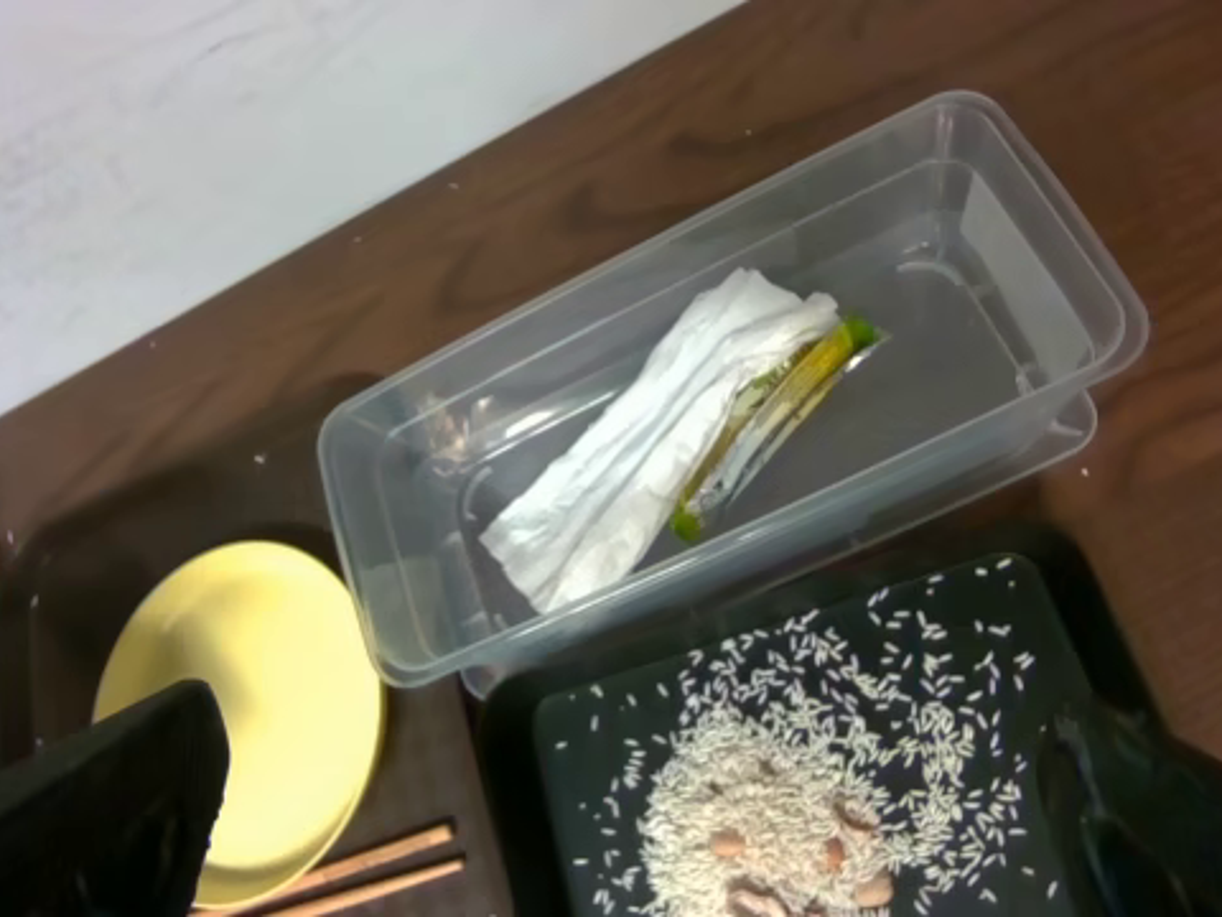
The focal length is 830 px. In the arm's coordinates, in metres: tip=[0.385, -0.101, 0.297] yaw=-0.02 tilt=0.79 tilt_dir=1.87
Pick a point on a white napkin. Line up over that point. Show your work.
White napkin: at (568, 536)
Spot straight below the gripper: (828, 734)
Gap right in the image ≈ -0.118 m
Gap up in the image ≈ 0.093 m
Image right, in the arm's axes = (cos(yaw), sin(yaw)) = (cos(-0.02), sin(-0.02)) = (1.000, -0.020)
Image up, in the arm's axes = (-sin(yaw), cos(yaw)) = (0.020, 1.000)
Move = gap right · image right + gap up · image up = -0.118 · (1.000, -0.020) + 0.093 · (0.020, 1.000) = (-0.116, 0.095) m
New position = tip + move = (0.385, -0.101) + (-0.116, 0.095) = (0.269, -0.006) m
Distance to move = √((-0.116)² + 0.095²) = 0.150 m
Already lined up (within 0.02 m)? 0.150 ≥ 0.02, so no
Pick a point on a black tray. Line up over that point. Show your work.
Black tray: at (546, 780)
Spot straight below the gripper: (828, 734)
Gap right in the image ≈ -0.136 m
Gap up in the image ≈ -0.023 m
Image right, in the arm's axes = (cos(yaw), sin(yaw)) = (cos(-0.02), sin(-0.02)) = (1.000, -0.020)
Image up, in the arm's axes = (-sin(yaw), cos(yaw)) = (0.020, 1.000)
Move = gap right · image right + gap up · image up = -0.136 · (1.000, -0.020) + (-0.023) · (0.020, 1.000) = (-0.136, -0.020) m
New position = tip + move = (0.385, -0.101) + (-0.136, -0.020) = (0.249, -0.121) m
Distance to move = √((-0.136)² + (-0.020)²) = 0.137 m
Already lined up (within 0.02 m)? 0.137 ≥ 0.02, so no
